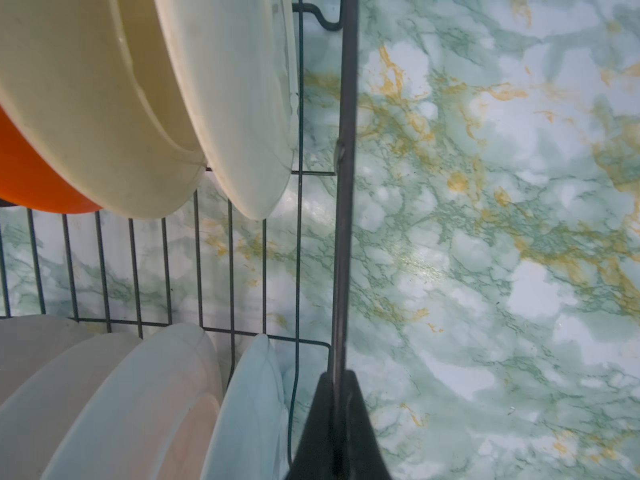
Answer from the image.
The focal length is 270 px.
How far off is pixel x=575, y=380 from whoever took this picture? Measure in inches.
8.3 inches

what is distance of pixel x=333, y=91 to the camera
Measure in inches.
7.8 inches

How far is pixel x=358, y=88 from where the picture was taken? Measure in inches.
7.7 inches

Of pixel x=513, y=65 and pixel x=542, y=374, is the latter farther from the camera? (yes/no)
yes

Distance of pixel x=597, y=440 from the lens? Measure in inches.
8.5 inches

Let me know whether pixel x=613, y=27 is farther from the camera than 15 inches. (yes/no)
no

